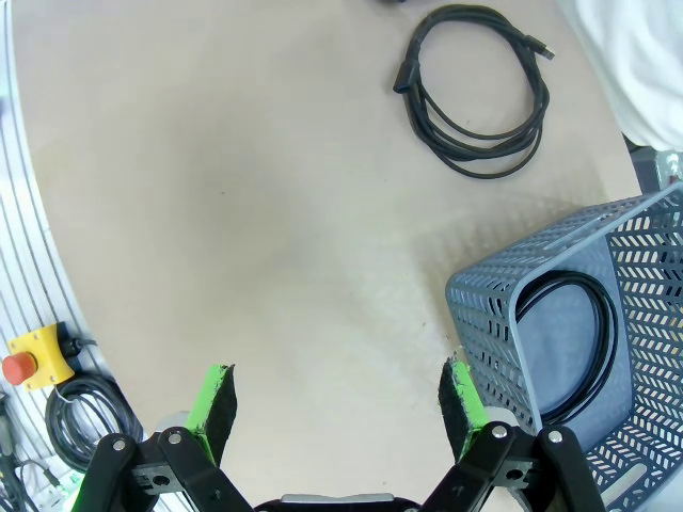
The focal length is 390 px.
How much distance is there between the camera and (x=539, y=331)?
1.123 ft

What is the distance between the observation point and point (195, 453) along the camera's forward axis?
0.08 meters

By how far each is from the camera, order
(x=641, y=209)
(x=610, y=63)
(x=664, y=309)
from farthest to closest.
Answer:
(x=610, y=63) > (x=664, y=309) > (x=641, y=209)

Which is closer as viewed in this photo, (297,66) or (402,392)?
(297,66)

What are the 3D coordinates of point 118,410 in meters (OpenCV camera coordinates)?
(-0.287, 0.189, 0.414)

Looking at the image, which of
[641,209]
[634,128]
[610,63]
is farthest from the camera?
[634,128]

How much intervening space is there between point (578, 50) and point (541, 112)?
13.4 centimetres

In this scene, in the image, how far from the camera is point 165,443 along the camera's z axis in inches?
3.35

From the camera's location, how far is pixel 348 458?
0.33 metres

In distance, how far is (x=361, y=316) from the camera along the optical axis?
1.062 ft

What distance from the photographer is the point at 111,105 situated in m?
0.29

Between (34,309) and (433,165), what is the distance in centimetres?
53.9

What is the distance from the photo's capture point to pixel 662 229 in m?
0.27

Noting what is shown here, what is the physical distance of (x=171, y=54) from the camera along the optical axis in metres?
0.29

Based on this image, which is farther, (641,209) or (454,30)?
(454,30)

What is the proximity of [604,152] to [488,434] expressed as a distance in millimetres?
399

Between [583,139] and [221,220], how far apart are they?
1.223ft

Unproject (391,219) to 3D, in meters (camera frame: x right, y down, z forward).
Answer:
(0.041, -0.037, 0.322)

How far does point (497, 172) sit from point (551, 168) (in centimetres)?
6.6

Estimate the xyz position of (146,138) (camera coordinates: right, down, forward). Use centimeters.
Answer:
(-16.9, -10.9, 29.3)

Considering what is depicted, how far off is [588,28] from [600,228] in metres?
0.29

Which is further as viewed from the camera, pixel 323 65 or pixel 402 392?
pixel 402 392

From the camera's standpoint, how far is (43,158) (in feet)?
0.92
